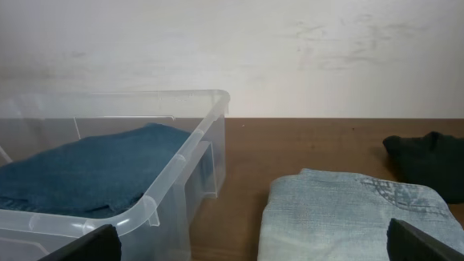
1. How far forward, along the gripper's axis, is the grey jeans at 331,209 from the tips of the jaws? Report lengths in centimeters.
Close to 14.9 centimeters.
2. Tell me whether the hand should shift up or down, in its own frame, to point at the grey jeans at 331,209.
Go down.
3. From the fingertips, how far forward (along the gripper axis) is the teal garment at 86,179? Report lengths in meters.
0.212 meters ahead.
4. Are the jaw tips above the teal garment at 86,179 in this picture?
No.
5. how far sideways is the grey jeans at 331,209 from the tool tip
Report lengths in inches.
3.6 inches right.
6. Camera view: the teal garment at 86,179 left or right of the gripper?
Pretty sure it's left.
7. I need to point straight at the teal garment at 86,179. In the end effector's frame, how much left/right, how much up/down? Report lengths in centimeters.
Move 20.5 centimeters left and 11.1 centimeters down.
